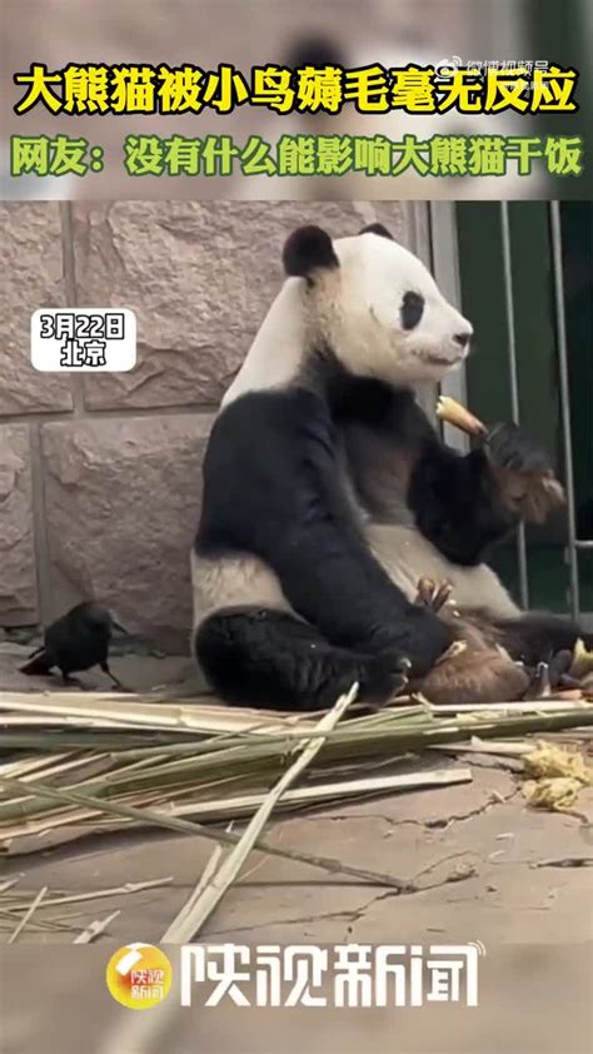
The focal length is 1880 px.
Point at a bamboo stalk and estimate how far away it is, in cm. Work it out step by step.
Location: (262, 819)
Opposite edges: (187, 931), (357, 684)
Apparent span = sqrt((357 - 187)^2 + (931 - 684)^2) = 300 px
Real span: about 56.8 cm
Depth = focal length * real span / apparent span = 1880 * 56.8 / 300 = 355.9 cm
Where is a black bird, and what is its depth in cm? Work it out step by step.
Location: (75, 644)
Opposite edges: (21, 672), (111, 619)
Apparent span = sqrt((111 - 21)^2 + (672 - 619)^2) = 104 px
Real span: about 21.0 cm
Depth = focal length * real span / apparent span = 1880 * 21.0 / 104 = 379.6 cm
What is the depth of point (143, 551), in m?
3.833
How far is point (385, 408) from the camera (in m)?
3.897
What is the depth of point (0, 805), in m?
3.679
